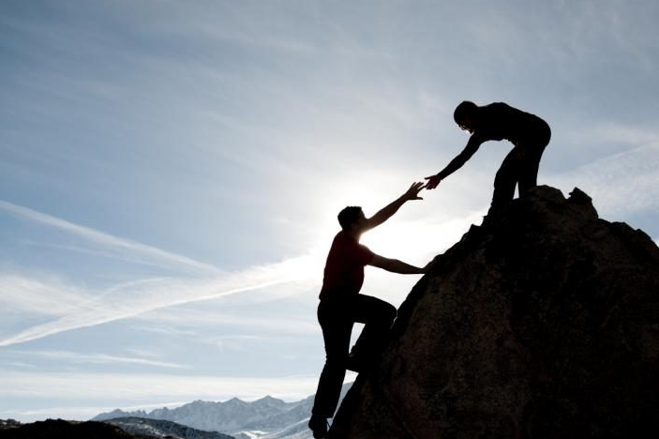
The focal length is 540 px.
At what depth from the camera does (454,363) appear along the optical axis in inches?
287

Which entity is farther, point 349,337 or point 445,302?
point 349,337

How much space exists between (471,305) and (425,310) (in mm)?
700

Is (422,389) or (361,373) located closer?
(422,389)

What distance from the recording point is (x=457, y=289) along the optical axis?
7.77 meters

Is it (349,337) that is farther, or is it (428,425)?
(349,337)

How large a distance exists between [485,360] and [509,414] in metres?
0.71

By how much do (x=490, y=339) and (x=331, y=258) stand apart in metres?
3.12

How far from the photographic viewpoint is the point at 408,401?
289 inches

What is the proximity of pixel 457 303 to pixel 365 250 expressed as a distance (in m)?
2.13

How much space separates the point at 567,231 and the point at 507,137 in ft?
9.46

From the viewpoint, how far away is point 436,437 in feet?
22.8

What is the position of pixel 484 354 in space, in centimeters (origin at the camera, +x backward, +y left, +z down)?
(-719, -206, 179)

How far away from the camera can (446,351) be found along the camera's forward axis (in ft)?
24.3

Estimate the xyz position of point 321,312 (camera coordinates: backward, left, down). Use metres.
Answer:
(-9.30, 0.13, 1.61)

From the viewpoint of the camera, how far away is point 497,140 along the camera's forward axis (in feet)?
33.1

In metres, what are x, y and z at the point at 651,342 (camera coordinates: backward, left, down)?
(-6.63, -3.96, 1.51)

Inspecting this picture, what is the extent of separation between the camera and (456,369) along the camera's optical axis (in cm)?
725

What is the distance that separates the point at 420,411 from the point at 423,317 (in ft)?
4.29

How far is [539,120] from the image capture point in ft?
32.4

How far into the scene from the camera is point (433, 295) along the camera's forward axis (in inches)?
312
